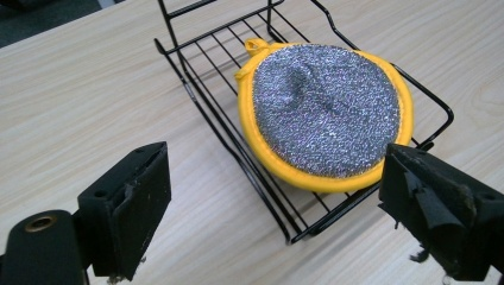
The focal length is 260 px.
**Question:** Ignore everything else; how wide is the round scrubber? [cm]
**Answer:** roughly 11.6 centimetres

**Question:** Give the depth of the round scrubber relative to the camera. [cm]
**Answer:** roughly 17.3 centimetres

